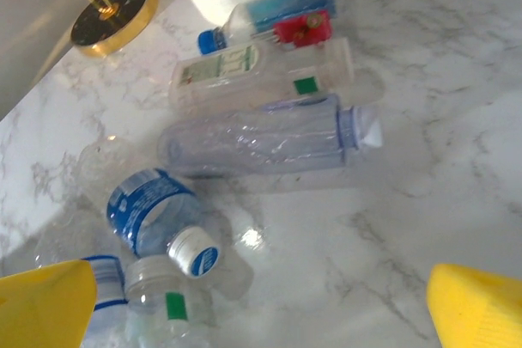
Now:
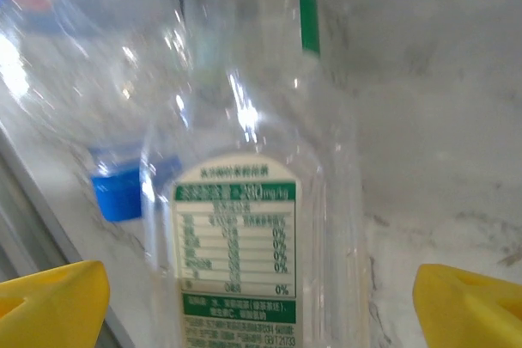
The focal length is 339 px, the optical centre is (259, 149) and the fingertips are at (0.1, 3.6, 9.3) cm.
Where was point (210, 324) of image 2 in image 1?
out of view
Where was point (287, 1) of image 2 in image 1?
[162, 302]
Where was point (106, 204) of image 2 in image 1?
out of view
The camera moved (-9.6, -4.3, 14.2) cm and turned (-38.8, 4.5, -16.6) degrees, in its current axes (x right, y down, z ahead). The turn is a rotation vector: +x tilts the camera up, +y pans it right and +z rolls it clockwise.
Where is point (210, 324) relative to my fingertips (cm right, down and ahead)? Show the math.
In image 1: out of view, so can't triangulate
Depth by eye ≈ 7.8 cm
Right of the camera = (x − centre x) × depth ÷ focal length = (210 − 259) × 7.8 ÷ 339 = -1.1 cm
Down from the camera = (y − centre y) × depth ÷ focal length = (324 − 149) × 7.8 ÷ 339 = 4.0 cm
From the fingertips = (right, down, depth) − fingertips = (-1.1, 4.0, 7.8) − (0.1, 3.6, 9.3) = (-1.2, 0.4, -1.5) cm
Between the fingers? yes
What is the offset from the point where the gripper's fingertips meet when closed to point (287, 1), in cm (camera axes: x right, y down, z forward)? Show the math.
In image 1: (162, 302)
Lens distortion: small
Without the rotation = (162, 302) rotated by (38.8, -4.5, 16.6) degrees = (130, 27)
Disparity in x = 130 − 287 = -157 px
Pixels from centre = 130 − 259 = -129 px
Depth = (focal length × move right − pixels from centre × move ahead) ÷ disparity = (339 × (-9.6) − (-129) × 14.2) ÷ (-157) = (-3254.4 − (-1831.8)) ÷ (-157) = -1422.6 ÷ (-157) = 9.1 cm
Right of the camera = (x − centre x) × depth ÷ focal length = (287 − 259) × 9.1 ÷ 339 = 0.8 cm
Down from the camera = (y − centre y) × depth ÷ focal length = (1 − 149) × 9.1 ÷ 339 = -4.0 cm
From the fingertips = (right, down, depth) − fingertips = (0.8, -4.0, 9.1) − (0.1, 3.6, 9.3) = (0.7, -7.6, -0.2) cm
Between the fingers? no
